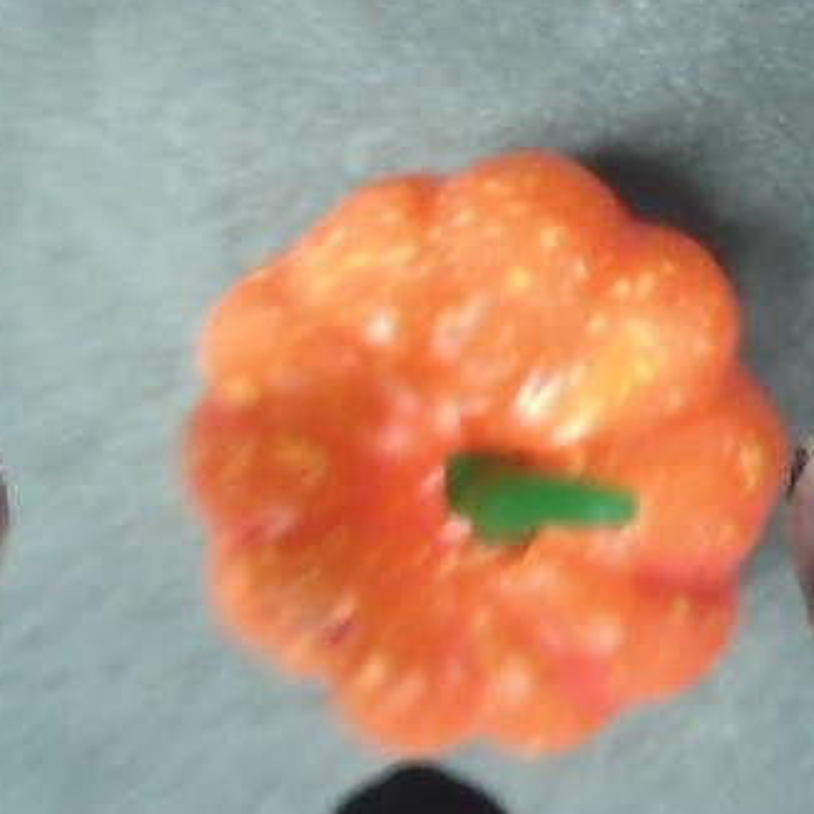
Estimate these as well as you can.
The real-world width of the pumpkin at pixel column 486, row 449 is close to 7.7 cm.
